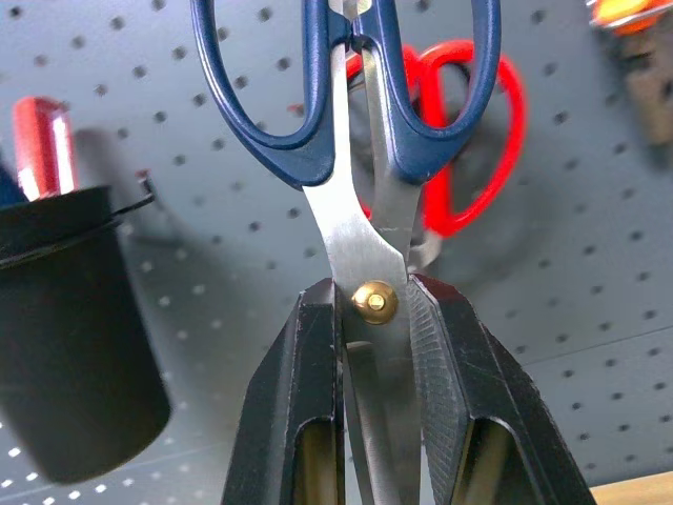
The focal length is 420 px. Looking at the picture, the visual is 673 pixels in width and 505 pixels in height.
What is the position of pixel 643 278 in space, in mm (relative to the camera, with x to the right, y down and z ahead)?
(185, 15, 243)

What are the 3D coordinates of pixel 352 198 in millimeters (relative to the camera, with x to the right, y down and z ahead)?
(4, -13, 95)

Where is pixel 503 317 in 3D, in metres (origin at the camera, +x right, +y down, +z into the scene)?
(0.106, 0.040, 0.258)

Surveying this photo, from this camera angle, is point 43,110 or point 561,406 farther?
point 561,406

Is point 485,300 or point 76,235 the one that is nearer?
point 76,235

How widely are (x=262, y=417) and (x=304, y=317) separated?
0.069ft

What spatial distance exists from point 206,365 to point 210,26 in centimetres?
24.1

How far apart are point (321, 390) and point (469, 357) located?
0.084 feet

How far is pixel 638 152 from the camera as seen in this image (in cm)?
22.0

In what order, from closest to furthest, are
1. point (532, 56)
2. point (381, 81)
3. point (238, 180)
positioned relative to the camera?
point (381, 81) < point (532, 56) < point (238, 180)

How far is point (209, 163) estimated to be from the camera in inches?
9.63

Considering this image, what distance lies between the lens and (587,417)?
27.8 centimetres

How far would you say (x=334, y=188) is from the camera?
3.73 inches

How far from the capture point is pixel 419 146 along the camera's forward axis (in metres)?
0.09

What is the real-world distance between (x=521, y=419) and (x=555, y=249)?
0.689ft

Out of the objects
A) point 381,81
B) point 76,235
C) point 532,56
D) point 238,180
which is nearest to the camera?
point 381,81

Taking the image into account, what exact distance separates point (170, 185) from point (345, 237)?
0.19m

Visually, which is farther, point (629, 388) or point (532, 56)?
point (629, 388)

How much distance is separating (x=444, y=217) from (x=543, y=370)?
0.491ft

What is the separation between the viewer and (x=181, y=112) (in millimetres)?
238

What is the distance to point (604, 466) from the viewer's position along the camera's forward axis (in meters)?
0.29

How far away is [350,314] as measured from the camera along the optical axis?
0.317 feet

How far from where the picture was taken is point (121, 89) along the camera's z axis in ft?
0.78
